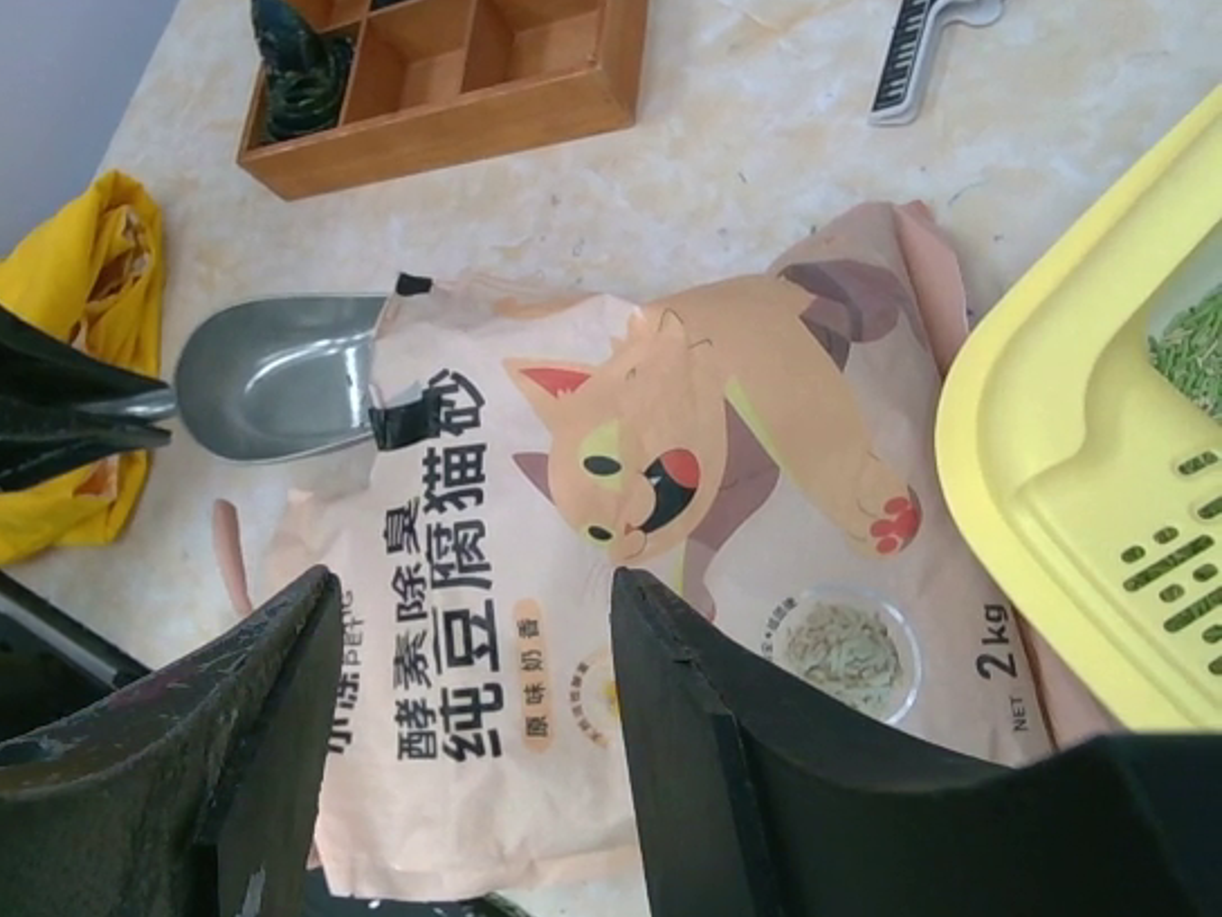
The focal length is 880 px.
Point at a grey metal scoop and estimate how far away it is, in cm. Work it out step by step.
Pixel: (270, 378)
Endpoints: (280, 297), (280, 461)
Size in the image = 461 − 297 = 164 px
True size ≈ 7.9 cm
Distance from the camera = focal length × true size / size in the image = 880 × 7.9 / 164 = 42.4 cm
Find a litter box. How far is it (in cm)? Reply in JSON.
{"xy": [1079, 466], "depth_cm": 24.3}
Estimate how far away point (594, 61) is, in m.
0.445
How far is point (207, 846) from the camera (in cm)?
7.6
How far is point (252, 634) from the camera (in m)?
0.108
